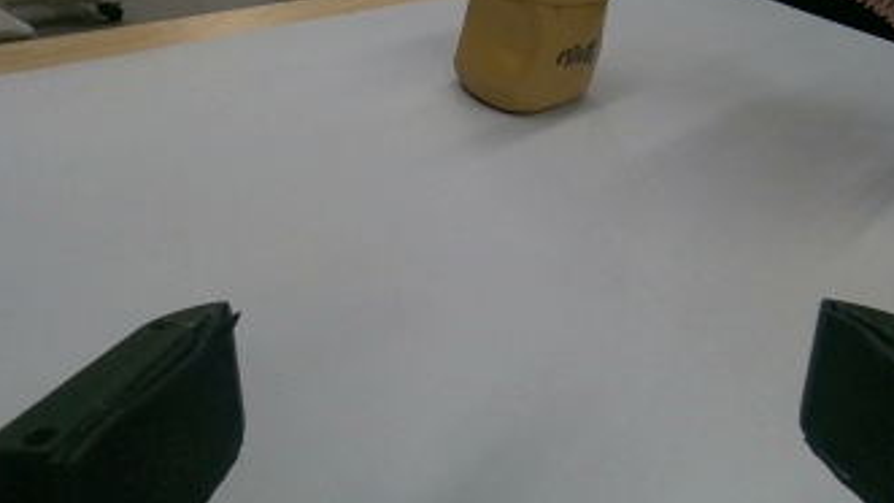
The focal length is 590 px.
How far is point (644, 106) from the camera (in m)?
0.357
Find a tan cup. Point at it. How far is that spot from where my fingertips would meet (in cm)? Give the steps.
Where the fingertips would meet: at (509, 325), depth ≈ 11.4 cm
Tan cup: at (536, 12), depth ≈ 29.4 cm
Ahead = object depth - fingertip depth = 29.4 - 11.4 = 18.0 cm
Right of the fingertips ≈ 2.9 cm
Down from the fingertips ≈ -14.5 cm
Straight-line distance = √(ahead² + right² + down²) = √(18.0² + 2.9² + (-14.5)²) = 23.3 cm
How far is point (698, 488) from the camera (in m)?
0.172
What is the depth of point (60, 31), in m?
1.679
